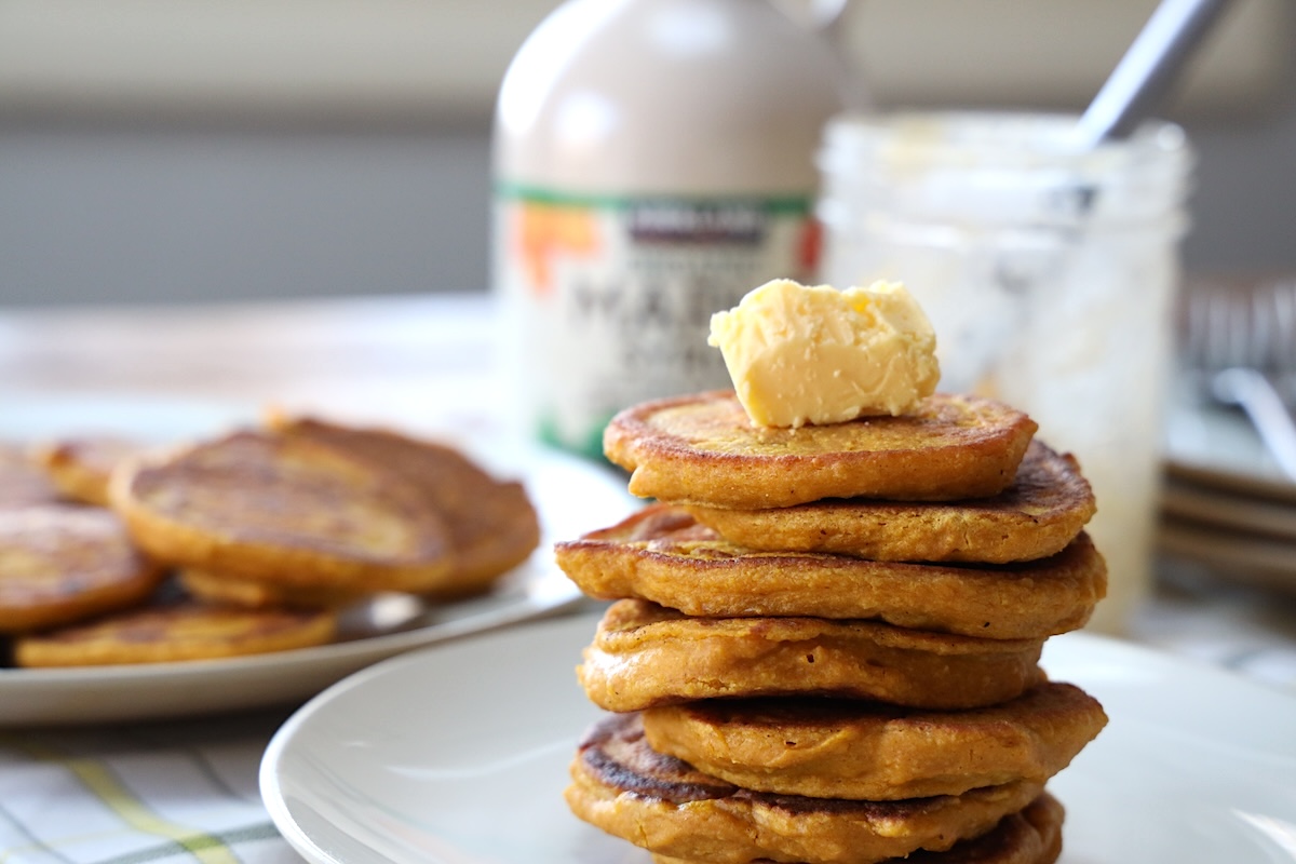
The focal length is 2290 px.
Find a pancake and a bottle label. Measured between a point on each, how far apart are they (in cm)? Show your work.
Pancake: at (831, 582), depth: about 39.0 cm
Bottle label: at (631, 294), depth: about 61.1 cm
Offset across the image: about 7.2 cm
Depth offset = 61.1 - 39.0 = 22.1 cm
Distance = sqrt(offset across the image^2 + depth offset^2) = sqrt(7.2^2 + 22.1^2) = 23.2 cm
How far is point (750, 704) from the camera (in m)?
0.40
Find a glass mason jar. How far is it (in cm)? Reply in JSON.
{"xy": [1031, 284], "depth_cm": 54.0}
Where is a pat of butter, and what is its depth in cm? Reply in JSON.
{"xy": [827, 352], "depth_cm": 40.8}
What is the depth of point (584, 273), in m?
0.61
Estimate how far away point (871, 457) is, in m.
0.39
